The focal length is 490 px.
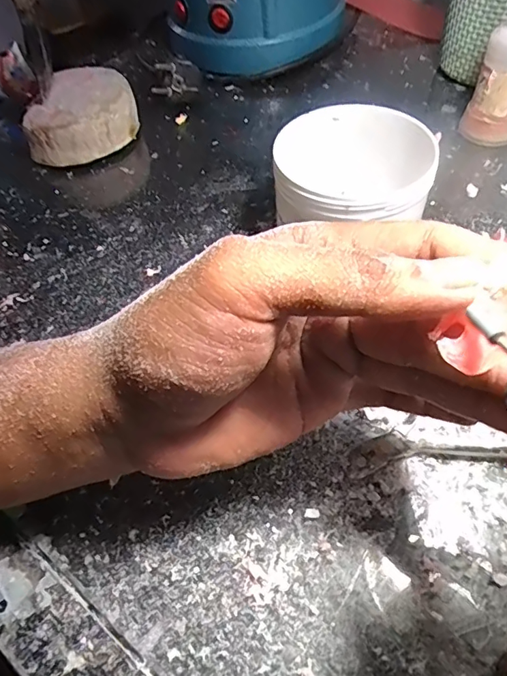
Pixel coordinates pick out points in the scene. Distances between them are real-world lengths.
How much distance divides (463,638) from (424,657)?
0.016m

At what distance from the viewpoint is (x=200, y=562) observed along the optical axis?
0.681 feet

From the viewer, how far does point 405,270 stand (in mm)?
130

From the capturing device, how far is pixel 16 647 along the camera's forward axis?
0.196 metres

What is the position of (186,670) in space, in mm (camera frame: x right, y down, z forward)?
(-26, 127, 185)

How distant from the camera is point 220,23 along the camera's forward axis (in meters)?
0.412

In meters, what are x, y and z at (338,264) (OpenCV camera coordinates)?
(0.022, -0.019, 0.128)

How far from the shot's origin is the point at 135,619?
197 millimetres

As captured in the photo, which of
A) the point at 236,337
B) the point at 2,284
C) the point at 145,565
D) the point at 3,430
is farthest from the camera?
the point at 2,284

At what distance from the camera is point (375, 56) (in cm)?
45.6

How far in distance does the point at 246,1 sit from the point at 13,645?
45.8cm

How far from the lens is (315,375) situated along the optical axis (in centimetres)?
18.0

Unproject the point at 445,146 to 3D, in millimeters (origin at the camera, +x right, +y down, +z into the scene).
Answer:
(146, -146, 370)

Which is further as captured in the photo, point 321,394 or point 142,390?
point 321,394

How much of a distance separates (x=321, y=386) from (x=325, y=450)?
6.2 cm

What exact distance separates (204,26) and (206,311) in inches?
15.90

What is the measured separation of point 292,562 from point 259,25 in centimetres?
41.5

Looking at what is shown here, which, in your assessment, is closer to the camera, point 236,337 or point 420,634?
point 236,337

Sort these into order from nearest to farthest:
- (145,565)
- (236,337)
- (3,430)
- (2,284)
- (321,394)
(236,337), (3,430), (321,394), (145,565), (2,284)

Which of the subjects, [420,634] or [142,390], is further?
[420,634]

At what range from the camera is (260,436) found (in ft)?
0.577

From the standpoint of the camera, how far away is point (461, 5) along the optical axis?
38.3 centimetres

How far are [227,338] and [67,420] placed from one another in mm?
64
